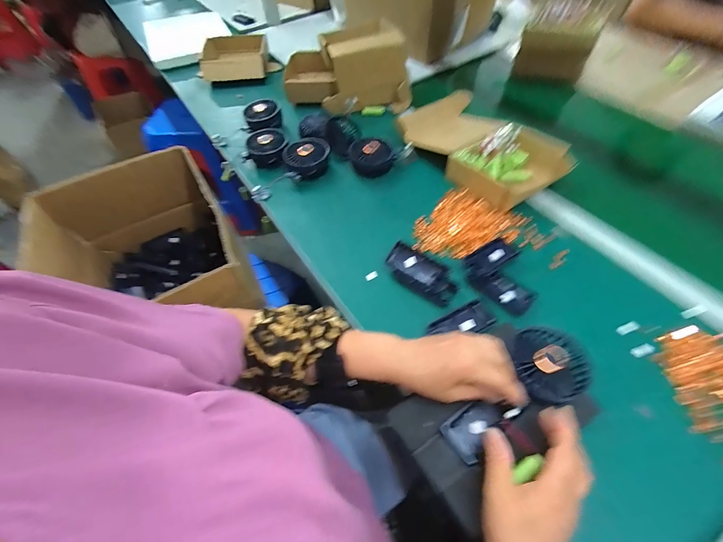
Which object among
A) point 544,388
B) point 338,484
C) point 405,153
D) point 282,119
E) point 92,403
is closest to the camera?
point 92,403

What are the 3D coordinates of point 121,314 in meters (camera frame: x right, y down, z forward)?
(-0.170, 0.031, 0.221)

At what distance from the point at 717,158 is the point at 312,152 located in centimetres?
84.5

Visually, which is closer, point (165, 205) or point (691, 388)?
point (691, 388)

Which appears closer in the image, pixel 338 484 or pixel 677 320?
pixel 338 484

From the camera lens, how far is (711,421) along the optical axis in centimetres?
35.7

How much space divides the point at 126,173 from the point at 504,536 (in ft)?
2.517

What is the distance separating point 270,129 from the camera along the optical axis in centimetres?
67.0

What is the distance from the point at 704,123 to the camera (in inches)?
25.59

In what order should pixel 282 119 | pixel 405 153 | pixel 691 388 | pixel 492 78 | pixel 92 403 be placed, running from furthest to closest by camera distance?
pixel 492 78, pixel 282 119, pixel 405 153, pixel 691 388, pixel 92 403

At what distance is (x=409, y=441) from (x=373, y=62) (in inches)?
29.94

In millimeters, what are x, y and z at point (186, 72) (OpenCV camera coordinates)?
(-510, -579, 908)

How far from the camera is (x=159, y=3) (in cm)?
131.1

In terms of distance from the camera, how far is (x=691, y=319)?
0.433 m

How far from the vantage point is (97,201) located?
596 mm

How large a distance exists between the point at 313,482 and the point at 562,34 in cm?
100.6

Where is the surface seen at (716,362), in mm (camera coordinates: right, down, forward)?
(437, 113, 384)

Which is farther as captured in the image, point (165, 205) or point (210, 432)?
point (165, 205)

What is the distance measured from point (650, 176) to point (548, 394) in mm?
763

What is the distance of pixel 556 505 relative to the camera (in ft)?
0.840

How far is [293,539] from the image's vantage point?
0.681 feet

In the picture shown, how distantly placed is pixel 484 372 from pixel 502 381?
0.90 inches

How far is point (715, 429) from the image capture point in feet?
1.157
